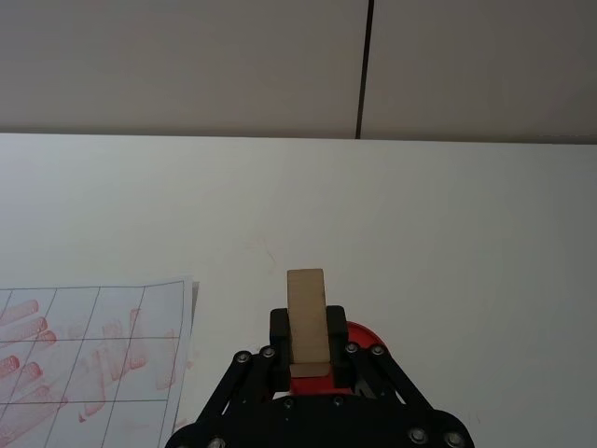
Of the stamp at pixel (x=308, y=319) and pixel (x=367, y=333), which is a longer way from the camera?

pixel (x=367, y=333)

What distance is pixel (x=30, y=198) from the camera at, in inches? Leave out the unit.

12.7

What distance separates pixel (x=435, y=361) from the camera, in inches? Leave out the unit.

9.6

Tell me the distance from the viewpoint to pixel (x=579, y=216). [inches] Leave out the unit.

12.1

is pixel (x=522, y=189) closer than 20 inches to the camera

Yep

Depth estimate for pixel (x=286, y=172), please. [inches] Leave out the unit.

13.4

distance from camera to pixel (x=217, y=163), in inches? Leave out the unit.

13.7

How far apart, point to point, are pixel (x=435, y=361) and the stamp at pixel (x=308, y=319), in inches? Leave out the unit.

5.0

